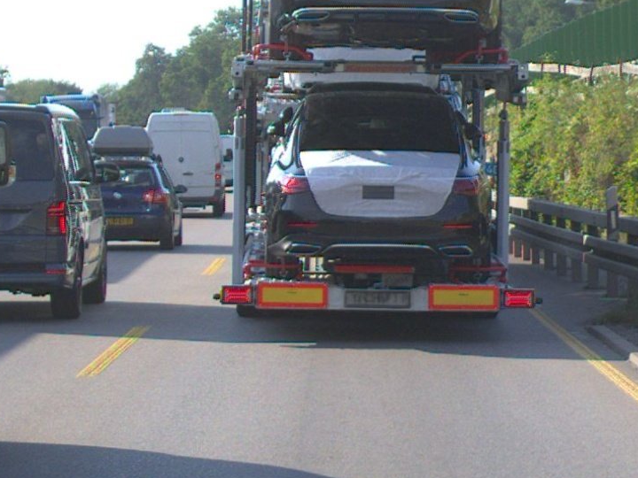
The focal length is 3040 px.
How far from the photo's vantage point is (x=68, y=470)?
1478cm

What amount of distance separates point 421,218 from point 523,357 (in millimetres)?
1675

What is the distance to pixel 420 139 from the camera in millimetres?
24059

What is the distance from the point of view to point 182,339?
24.8 m

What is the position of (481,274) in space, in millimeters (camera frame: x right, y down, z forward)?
(1329, 290, 24766)

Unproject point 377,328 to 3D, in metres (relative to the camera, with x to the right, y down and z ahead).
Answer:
(0.51, 0.78, 26.38)

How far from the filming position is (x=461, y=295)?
24.1 meters

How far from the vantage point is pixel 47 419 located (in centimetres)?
1742

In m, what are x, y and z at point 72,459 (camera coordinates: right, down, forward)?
(-1.24, 1.10, 15.25)

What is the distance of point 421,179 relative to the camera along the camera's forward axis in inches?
937

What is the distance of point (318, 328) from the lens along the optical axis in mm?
26309

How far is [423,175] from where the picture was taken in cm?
2380

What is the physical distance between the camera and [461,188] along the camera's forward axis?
23819 mm
